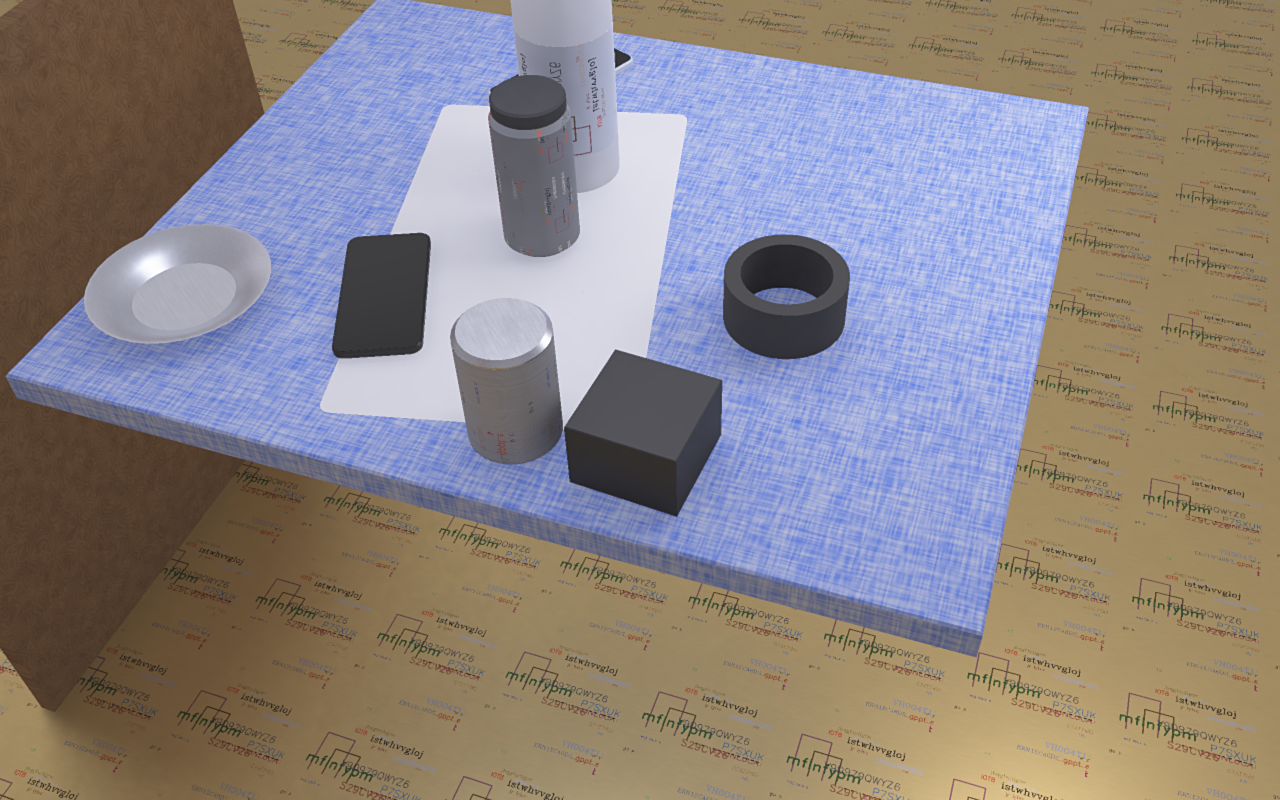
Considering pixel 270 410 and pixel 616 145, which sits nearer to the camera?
pixel 270 410

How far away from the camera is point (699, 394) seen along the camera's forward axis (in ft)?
3.05

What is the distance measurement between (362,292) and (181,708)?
28.91 inches

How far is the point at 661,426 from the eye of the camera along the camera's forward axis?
0.91 meters

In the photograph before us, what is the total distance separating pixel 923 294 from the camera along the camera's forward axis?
3.579 ft

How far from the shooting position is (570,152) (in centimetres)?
108.2

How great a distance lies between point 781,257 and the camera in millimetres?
1078

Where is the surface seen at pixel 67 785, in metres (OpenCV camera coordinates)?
(-0.673, 0.453, 1.495)

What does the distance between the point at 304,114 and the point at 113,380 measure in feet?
1.30

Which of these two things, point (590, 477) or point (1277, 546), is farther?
point (1277, 546)

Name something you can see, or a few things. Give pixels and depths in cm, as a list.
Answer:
- plate (177, 283): 112.5 cm
- jar (534, 165): 106.3 cm

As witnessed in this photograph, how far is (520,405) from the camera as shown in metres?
0.92

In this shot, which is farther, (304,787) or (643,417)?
(304,787)

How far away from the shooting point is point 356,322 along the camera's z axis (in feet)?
3.53

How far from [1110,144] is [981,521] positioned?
1635 mm

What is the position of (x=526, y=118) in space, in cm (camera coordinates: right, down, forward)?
(-9.2, -22.9, 103.3)

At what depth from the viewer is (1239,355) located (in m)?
1.94

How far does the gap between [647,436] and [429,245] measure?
354mm
